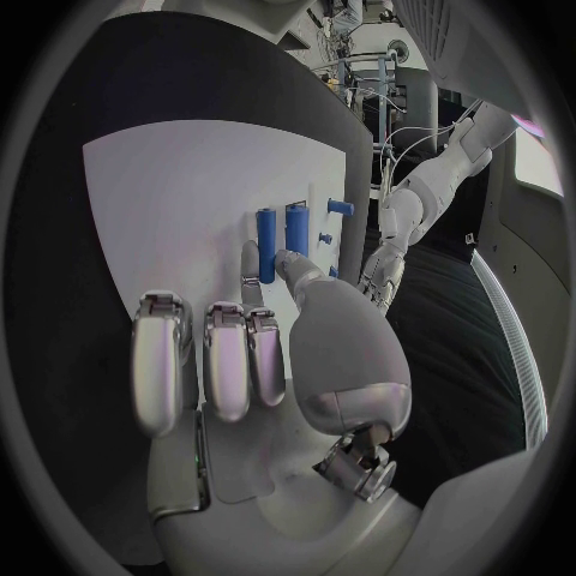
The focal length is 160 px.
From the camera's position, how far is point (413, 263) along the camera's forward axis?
5.554 ft

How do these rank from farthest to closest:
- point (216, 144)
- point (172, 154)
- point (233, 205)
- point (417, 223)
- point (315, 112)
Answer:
point (417, 223) > point (315, 112) > point (233, 205) > point (216, 144) > point (172, 154)

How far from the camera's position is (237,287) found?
15.6 centimetres

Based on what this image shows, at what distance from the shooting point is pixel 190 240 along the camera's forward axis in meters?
0.11

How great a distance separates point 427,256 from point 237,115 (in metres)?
2.80

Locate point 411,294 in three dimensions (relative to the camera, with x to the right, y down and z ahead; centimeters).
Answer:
(127.6, 5.6, 132.3)

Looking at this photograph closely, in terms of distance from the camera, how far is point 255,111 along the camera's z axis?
0.12 metres

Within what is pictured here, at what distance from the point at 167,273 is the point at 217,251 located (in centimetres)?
4.5

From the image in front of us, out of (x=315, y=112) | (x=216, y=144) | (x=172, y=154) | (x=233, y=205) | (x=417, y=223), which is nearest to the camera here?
(x=172, y=154)

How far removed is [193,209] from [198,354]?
101 millimetres

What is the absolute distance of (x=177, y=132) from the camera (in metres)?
0.08

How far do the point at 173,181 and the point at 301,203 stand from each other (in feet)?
0.45

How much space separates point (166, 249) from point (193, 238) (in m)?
0.02

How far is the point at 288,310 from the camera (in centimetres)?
24.3

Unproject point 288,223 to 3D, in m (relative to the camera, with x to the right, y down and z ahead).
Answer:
(0.005, -0.054, 0.166)

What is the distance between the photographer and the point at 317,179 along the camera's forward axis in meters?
0.22

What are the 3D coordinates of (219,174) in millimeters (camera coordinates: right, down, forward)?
(-53, -74, 113)

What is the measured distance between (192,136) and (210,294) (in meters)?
0.10

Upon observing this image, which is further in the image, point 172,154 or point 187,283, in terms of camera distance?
point 187,283

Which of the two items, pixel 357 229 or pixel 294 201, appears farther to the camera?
pixel 357 229

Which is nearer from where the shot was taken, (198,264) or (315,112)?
(198,264)

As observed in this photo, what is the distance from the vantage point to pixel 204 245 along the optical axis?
119 mm

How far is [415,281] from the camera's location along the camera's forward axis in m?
1.46
